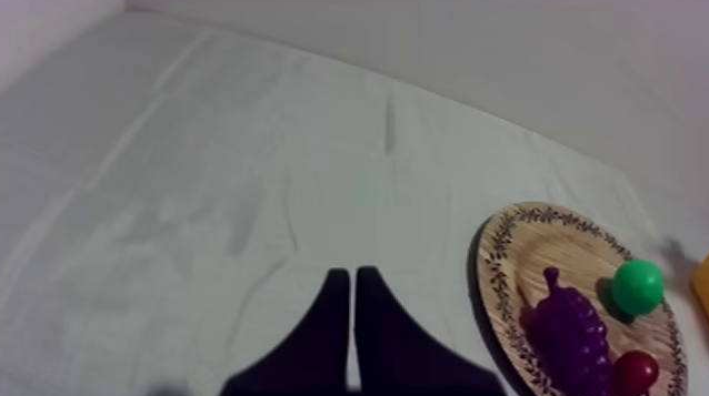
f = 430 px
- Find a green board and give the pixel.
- Not in frame.
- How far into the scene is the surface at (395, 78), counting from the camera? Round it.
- Approximately 26 inches.
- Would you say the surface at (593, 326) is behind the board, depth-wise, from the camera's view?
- No.
